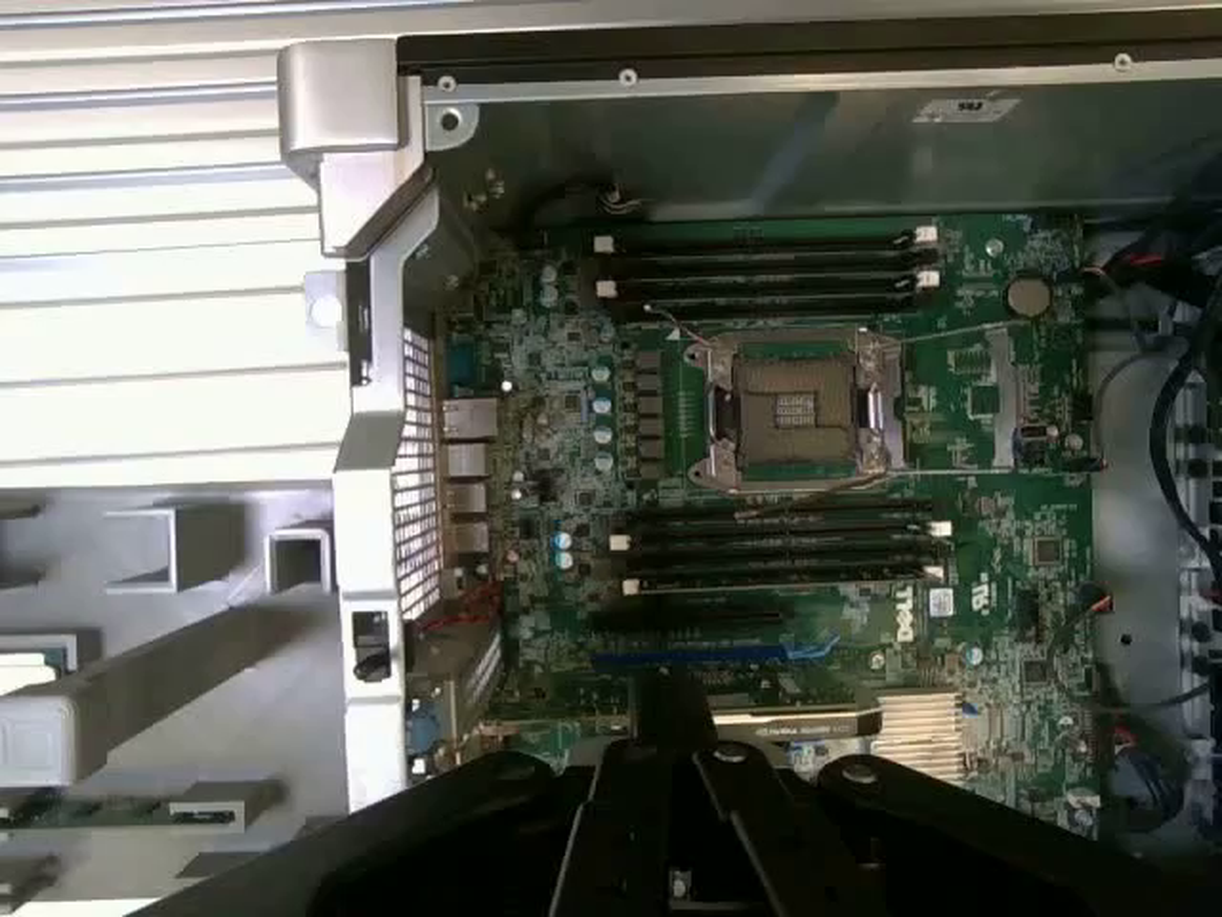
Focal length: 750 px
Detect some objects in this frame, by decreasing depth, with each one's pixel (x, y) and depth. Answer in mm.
black cable: [1167, 795]; 363 mm
black cable: [1060, 639]; 363 mm
green motherboard: [835, 474]; 357 mm
black cable: [600, 190]; 320 mm
black cable: [1203, 335]; 313 mm
black cable: [369, 665]; 209 mm

